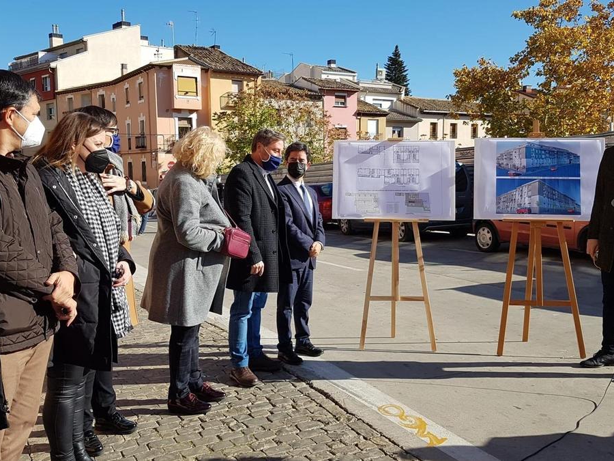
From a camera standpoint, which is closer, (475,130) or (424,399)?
(424,399)

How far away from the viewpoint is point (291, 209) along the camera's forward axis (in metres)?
5.23

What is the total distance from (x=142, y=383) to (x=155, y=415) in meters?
0.71

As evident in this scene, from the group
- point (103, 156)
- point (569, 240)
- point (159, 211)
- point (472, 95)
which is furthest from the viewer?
point (472, 95)

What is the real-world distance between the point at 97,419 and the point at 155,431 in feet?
1.29

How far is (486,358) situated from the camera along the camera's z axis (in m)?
5.41

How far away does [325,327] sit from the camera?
6641 mm

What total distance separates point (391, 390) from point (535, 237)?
219cm

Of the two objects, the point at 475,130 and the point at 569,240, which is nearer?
the point at 569,240

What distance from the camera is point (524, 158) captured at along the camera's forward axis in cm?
552

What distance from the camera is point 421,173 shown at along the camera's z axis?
5.71 metres

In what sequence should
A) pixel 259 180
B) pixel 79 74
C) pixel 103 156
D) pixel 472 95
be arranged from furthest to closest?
pixel 79 74
pixel 472 95
pixel 259 180
pixel 103 156

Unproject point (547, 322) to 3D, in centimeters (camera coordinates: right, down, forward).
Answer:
(270, 103, 670)

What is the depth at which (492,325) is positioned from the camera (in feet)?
21.8

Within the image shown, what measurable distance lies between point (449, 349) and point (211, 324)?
2633 millimetres

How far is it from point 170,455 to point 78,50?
6161cm

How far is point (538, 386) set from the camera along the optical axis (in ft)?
15.3

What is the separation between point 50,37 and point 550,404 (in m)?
70.5

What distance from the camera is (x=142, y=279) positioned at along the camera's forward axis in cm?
991

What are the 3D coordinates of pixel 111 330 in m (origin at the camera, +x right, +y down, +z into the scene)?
(-1.02, 0.52, 3.12)

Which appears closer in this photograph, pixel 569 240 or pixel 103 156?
pixel 103 156

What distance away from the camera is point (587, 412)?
4.14 meters

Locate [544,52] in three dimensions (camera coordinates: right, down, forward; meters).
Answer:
(8.87, -6.66, 22.34)
